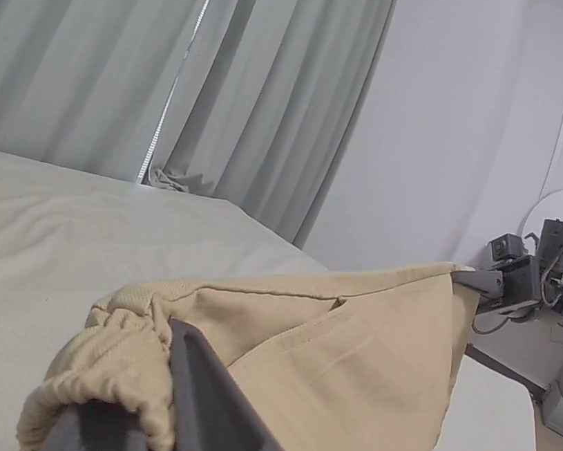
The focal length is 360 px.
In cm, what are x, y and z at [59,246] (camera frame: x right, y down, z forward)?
(-40.4, 5.6, 59.2)

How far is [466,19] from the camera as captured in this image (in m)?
2.051

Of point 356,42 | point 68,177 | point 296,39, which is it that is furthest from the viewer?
point 356,42

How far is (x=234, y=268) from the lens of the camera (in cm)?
97.6

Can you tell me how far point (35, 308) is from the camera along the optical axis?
0.417 metres

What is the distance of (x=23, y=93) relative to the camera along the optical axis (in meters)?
0.830

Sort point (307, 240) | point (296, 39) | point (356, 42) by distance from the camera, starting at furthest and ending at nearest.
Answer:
point (307, 240)
point (356, 42)
point (296, 39)

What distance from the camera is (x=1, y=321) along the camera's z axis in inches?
13.92

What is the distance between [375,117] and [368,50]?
1.399ft

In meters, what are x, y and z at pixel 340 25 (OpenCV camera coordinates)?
(0.382, -1.059, 1.837)

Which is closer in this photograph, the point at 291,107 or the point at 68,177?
the point at 68,177

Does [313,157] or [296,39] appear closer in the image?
[296,39]

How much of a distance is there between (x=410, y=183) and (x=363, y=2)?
3.610 feet

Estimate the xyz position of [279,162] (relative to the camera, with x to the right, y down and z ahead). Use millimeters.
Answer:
(-5, -327, 1914)

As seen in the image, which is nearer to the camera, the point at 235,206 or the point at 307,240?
the point at 235,206

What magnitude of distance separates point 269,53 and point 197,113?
43.7 centimetres

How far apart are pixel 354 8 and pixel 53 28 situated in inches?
65.91

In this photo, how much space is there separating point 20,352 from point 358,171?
2220mm

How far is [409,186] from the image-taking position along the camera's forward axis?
7.433 ft

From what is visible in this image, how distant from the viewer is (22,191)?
0.697 meters

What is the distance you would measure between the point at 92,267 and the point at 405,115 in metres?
2.126

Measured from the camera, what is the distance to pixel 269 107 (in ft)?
5.676

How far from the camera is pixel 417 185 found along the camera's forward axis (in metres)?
2.253
